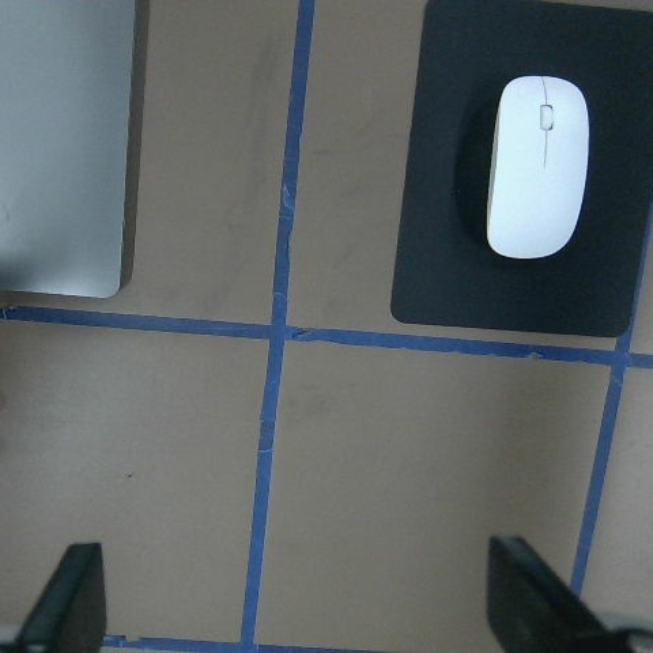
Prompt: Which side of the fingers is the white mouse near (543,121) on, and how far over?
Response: 16.9 centimeters to the right

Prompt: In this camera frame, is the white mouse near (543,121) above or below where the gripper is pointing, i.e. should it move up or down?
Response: up

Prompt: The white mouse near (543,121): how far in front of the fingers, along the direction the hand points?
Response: ~24.4 centimeters

